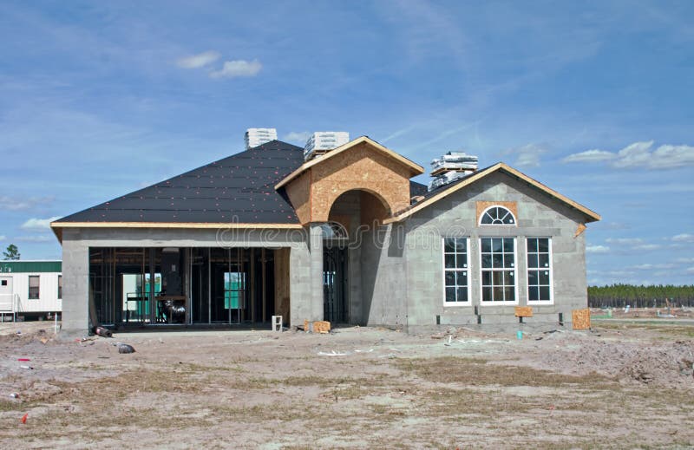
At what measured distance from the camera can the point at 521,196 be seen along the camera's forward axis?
87.2ft

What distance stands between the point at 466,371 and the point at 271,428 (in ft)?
24.0

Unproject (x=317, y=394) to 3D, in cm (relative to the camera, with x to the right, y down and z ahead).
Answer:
(-56, 319, 1383)

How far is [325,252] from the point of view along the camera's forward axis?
105 feet

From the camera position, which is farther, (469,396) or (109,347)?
(109,347)

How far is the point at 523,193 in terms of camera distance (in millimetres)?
26578

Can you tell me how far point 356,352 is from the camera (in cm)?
2114

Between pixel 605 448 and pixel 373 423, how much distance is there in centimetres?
334

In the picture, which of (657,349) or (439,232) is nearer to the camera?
(657,349)

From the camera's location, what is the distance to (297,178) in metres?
27.8

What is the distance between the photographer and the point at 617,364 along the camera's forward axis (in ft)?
54.0

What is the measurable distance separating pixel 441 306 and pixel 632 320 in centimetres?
2105

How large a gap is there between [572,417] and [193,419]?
230 inches

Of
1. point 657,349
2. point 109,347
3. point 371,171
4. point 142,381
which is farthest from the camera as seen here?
point 371,171

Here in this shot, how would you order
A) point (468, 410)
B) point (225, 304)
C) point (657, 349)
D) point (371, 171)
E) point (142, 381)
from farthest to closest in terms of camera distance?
point (225, 304)
point (371, 171)
point (657, 349)
point (142, 381)
point (468, 410)

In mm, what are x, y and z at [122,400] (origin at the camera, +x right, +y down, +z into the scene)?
(-3968, 3101, 13055)

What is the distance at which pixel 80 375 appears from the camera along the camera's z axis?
15625mm

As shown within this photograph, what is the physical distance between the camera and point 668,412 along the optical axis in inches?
463

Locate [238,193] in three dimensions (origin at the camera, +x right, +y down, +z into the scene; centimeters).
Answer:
(-423, -121, 2866)

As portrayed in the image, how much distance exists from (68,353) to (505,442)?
1484 cm

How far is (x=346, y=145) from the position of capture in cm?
2598

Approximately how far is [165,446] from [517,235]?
19027mm

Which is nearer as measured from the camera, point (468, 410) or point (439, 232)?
point (468, 410)
